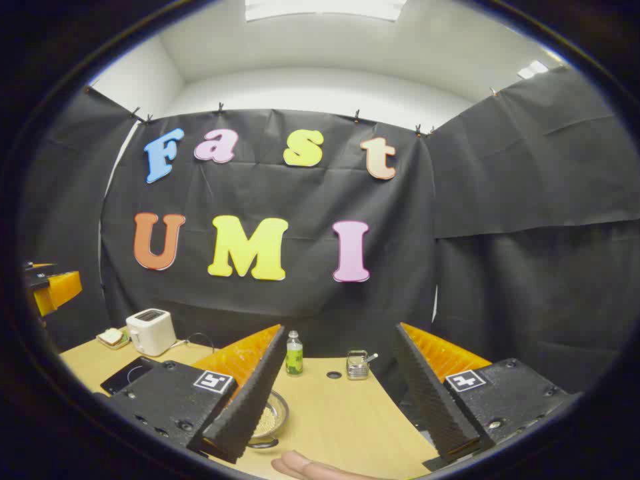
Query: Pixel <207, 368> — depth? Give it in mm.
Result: Somewhere near 77 mm.
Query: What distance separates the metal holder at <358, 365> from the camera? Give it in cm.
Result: 59.6 cm or so.
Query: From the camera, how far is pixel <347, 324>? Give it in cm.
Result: The camera is 92.9 cm from pixel <347, 324>.
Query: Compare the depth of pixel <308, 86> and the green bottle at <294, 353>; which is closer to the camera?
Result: That would be the green bottle at <294, 353>.
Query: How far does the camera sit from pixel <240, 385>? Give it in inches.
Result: Around 2.7 in.
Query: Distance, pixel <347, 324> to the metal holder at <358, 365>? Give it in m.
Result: Around 0.333 m.
